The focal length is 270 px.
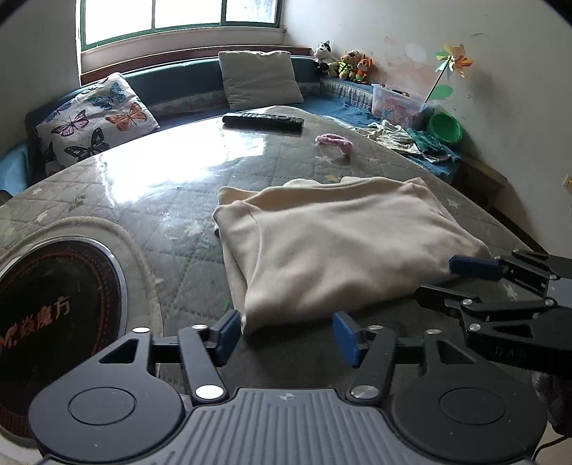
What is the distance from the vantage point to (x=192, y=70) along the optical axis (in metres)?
1.38

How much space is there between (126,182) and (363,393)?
1.251 feet

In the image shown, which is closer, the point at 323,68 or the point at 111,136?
the point at 111,136

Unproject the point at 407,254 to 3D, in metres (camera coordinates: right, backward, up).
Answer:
(0.105, -0.220, -0.002)

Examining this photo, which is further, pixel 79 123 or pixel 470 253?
pixel 79 123

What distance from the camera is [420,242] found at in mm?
236

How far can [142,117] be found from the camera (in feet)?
3.76

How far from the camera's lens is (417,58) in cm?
135.5

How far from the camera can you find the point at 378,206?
0.910 feet

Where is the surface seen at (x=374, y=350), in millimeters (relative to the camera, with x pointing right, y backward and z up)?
(31, -87, -35)

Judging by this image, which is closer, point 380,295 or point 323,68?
point 380,295

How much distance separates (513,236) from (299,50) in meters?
2.58

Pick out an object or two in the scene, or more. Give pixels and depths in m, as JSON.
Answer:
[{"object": "black remote", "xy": [263, 120], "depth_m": 0.474}, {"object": "pink scrunchie", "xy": [336, 141], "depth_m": 0.400}, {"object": "folded cream garment", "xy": [343, 243], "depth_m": 0.219}, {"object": "quilted table", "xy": [150, 200], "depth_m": 0.289}]

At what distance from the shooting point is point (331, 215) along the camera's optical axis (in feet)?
0.82

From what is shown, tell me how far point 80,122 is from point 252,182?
1289 millimetres

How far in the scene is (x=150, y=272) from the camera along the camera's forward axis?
0.707ft

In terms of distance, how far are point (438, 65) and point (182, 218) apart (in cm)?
194.7

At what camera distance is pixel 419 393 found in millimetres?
53
